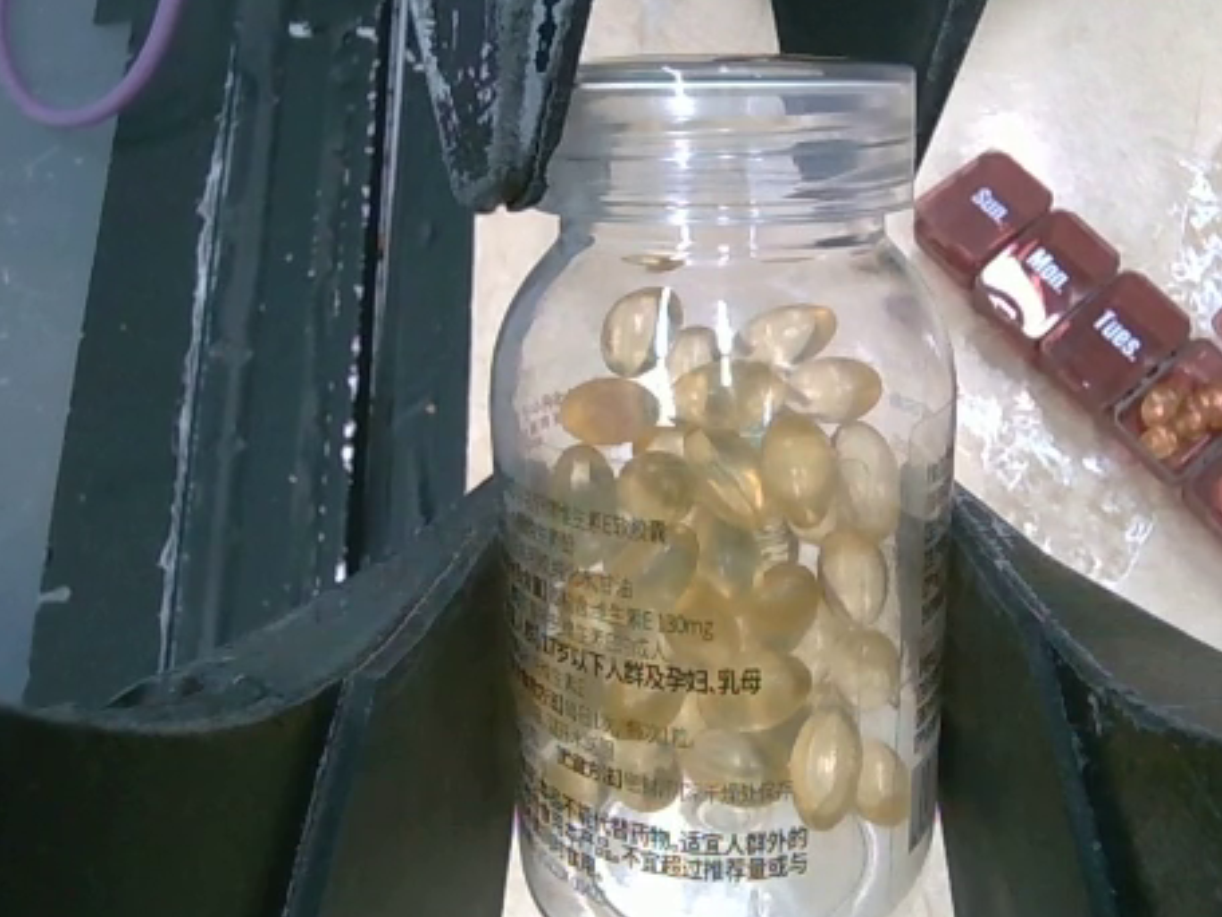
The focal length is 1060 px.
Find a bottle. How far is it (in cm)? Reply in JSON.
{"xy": [727, 379], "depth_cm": 9.8}
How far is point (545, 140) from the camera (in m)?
0.096
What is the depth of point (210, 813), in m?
0.051
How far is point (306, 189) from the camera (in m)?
0.397
